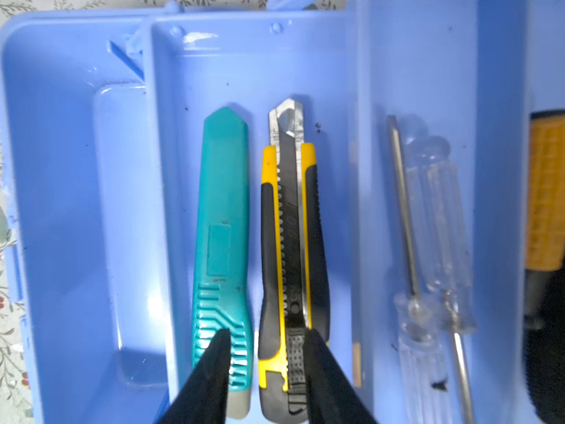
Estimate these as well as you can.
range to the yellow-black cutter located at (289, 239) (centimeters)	12
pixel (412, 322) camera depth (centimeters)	10
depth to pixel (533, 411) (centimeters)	11
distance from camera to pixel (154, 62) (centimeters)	10
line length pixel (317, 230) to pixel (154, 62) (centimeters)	11
